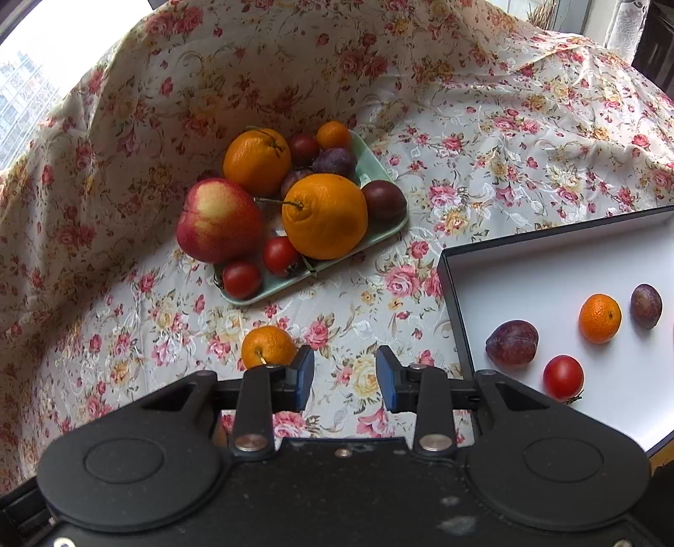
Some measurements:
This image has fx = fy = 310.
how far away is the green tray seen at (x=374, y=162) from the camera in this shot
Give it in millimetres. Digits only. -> 295
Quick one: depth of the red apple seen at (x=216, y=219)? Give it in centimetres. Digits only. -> 22.5
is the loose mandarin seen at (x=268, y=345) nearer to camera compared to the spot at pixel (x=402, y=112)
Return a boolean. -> true
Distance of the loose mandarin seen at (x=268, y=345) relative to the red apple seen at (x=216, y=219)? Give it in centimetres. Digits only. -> 10.3
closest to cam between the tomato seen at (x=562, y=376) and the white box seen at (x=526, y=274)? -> tomato
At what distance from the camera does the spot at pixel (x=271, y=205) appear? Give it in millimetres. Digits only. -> 304
